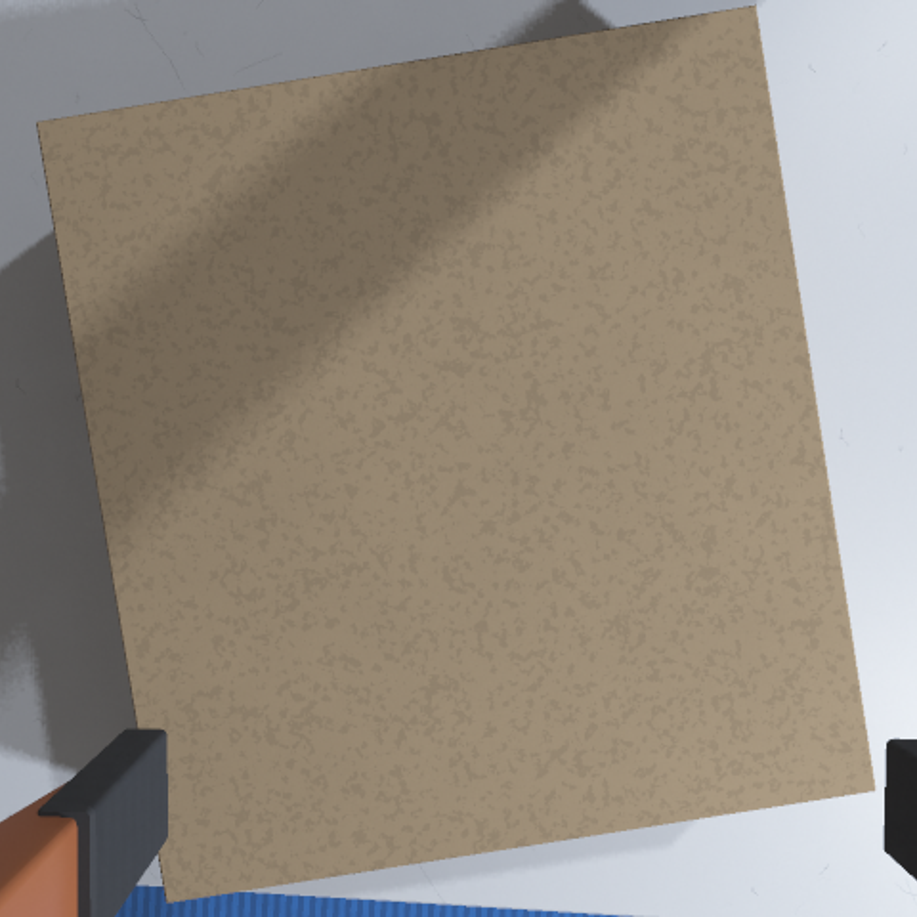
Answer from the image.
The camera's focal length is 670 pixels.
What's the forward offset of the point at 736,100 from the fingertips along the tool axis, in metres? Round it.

0.10 metres

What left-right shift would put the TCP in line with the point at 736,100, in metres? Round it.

0.08 metres to the right

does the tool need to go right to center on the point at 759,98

yes

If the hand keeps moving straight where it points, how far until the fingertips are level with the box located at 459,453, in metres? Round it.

0.10 metres

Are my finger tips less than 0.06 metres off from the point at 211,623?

no

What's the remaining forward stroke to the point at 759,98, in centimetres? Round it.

10 centimetres

